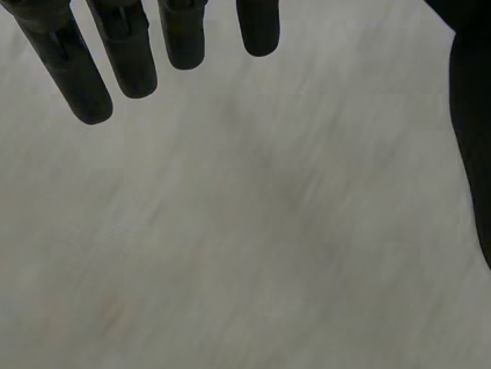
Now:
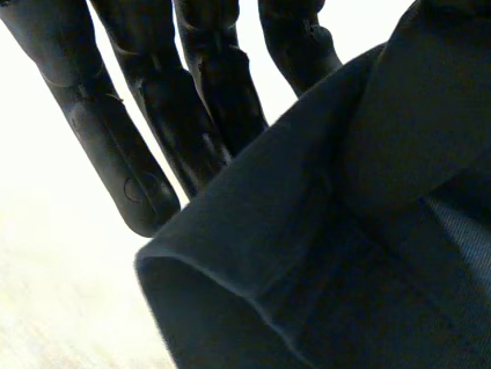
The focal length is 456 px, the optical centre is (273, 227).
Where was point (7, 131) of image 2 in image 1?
out of view
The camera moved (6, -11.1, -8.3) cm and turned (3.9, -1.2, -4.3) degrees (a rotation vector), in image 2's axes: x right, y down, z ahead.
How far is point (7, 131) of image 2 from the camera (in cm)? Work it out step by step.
Match in image 1: out of view, so can't triangulate
Estimated depth ≈ 69.1 cm
